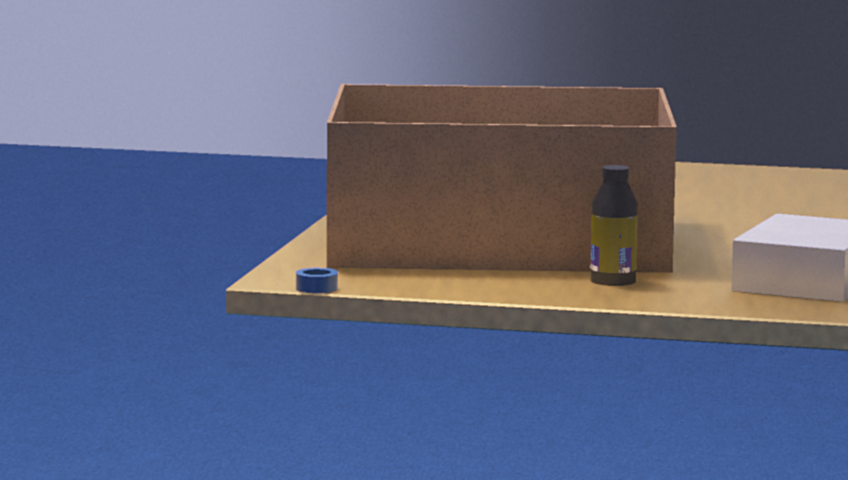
> Camera-wise, the spot at pixel (x=319, y=211) or the bottle at pixel (x=614, y=229), which is closer?
the bottle at pixel (x=614, y=229)
> Is the spot at pixel (x=70, y=254) set back farther from the camera than the spot at pixel (x=661, y=121)? Write 1 for yes and 0 for no.
1
> how far is it the bottle at pixel (x=614, y=229) to the box at pixel (x=793, y=258)
I need it in m.
0.20 metres
> What's the depth of the spot at pixel (x=641, y=232) in this frame? I need it in m.
3.40 metres
> Need depth of the spot at pixel (x=440, y=153) from the camera. I need it in m.
3.39 metres
